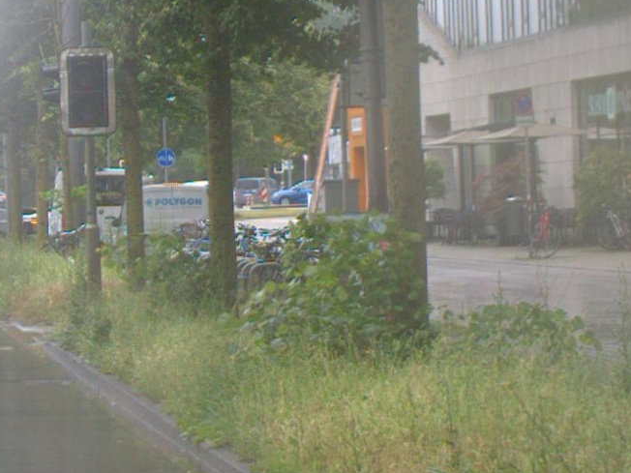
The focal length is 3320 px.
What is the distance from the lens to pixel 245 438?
1889 cm

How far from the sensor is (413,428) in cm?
1673

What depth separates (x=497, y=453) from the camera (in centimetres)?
1415

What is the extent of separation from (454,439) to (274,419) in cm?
345

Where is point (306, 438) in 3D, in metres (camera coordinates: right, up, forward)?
(-0.05, -1.05, 17.45)

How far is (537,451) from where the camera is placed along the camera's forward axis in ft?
47.8

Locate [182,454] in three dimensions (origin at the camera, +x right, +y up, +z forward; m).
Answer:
(-0.80, -1.31, 20.13)

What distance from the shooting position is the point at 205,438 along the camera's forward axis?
20.1 metres

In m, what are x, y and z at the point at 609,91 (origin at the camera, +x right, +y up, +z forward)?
(6.70, 3.29, 76.36)

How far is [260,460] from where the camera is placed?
18.0m

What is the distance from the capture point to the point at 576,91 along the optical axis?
78.7 metres

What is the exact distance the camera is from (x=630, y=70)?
73.3m

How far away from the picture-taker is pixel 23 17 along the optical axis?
6197 centimetres
